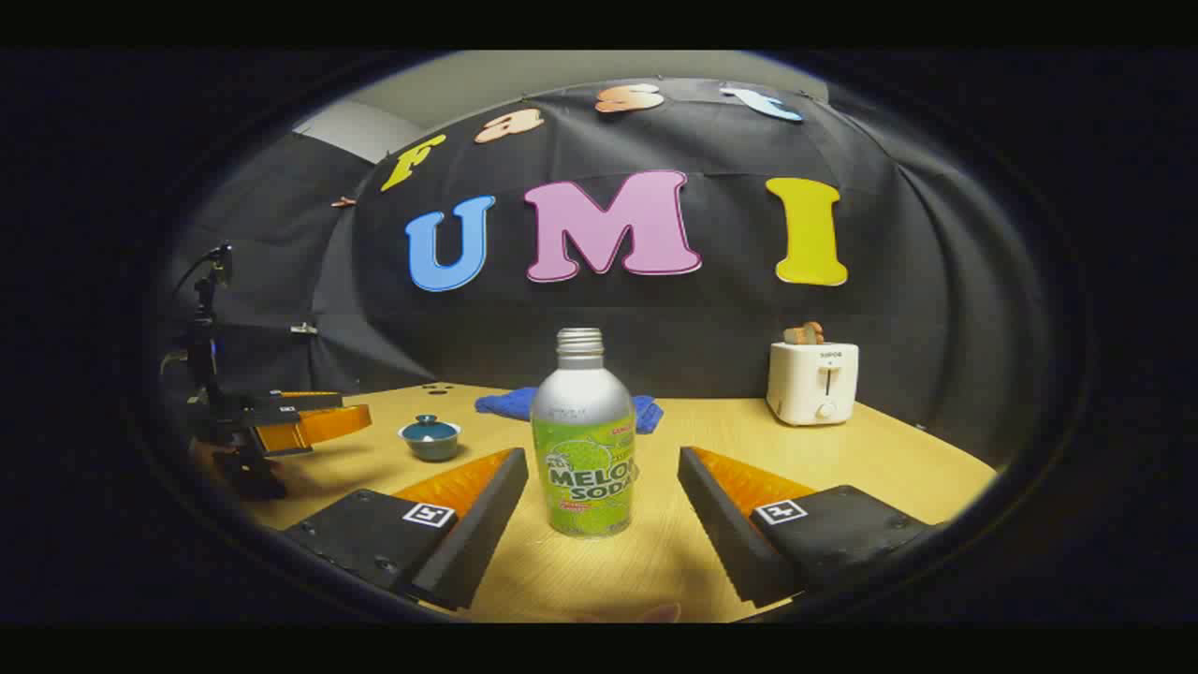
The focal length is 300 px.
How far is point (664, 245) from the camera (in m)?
0.514
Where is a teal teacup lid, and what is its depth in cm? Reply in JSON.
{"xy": [426, 432], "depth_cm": 30.2}
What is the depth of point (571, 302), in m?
0.589
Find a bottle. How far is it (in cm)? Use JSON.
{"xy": [584, 413], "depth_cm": 15.2}
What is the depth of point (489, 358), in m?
0.675
